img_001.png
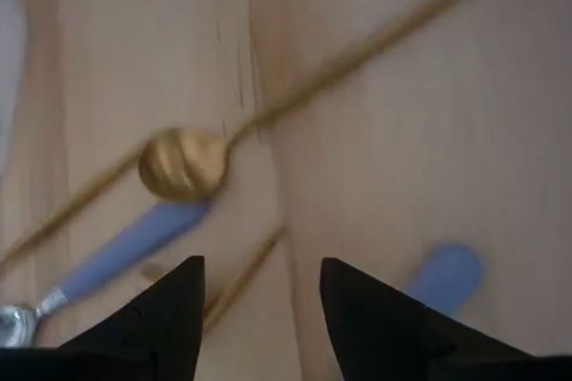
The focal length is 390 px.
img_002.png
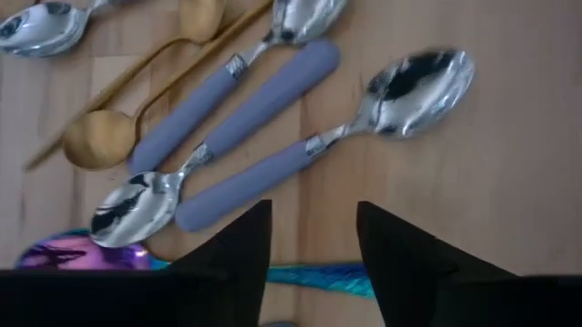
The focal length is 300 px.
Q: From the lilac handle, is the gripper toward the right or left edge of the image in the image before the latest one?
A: Right.
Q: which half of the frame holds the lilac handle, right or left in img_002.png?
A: Left.
